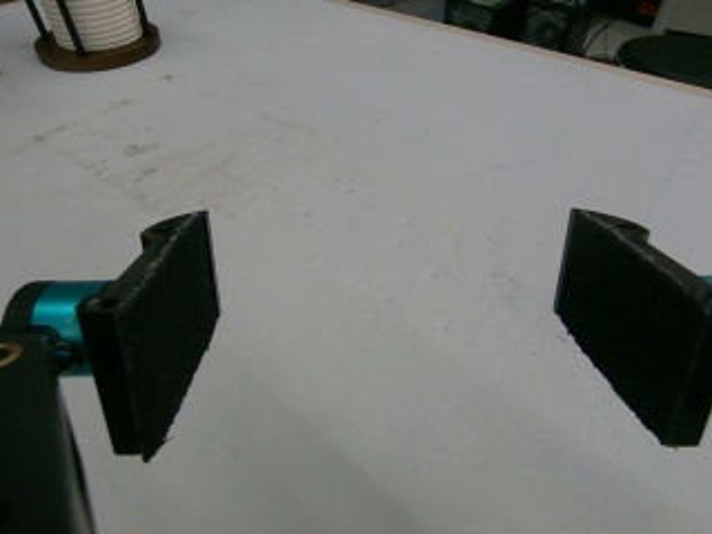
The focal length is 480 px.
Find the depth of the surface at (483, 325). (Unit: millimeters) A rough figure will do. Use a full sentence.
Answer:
The range from the camera to the surface at (483, 325) is 214 millimeters.
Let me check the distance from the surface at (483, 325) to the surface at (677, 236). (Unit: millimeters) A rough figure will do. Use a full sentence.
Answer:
The distance from the surface at (483, 325) to the surface at (677, 236) is 131 millimeters.
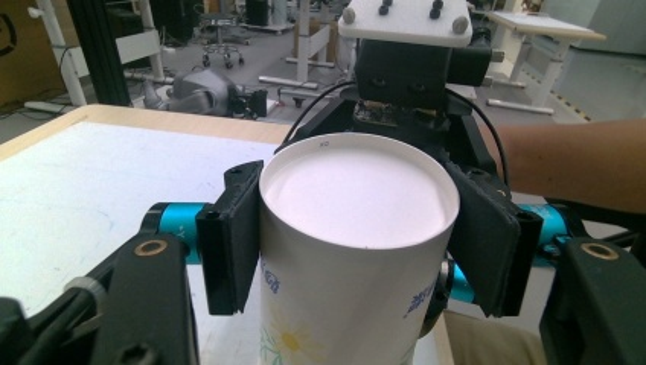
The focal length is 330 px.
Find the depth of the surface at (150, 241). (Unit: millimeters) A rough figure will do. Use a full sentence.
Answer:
The range from the camera to the surface at (150, 241) is 71 millimeters.
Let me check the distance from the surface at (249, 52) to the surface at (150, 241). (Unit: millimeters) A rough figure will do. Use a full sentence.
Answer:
The distance from the surface at (249, 52) to the surface at (150, 241) is 3781 millimeters.
